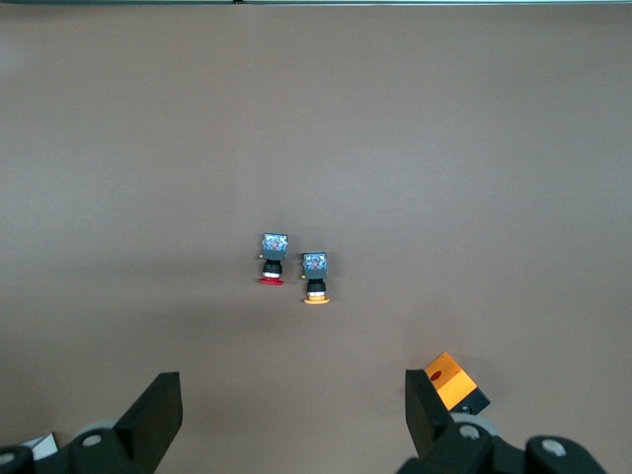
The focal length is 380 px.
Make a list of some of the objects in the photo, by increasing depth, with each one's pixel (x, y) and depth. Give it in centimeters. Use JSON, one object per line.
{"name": "orange and black block", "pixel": [455, 388], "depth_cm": 53.1}
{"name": "small red-based figurine", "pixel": [274, 245], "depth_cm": 57.1}

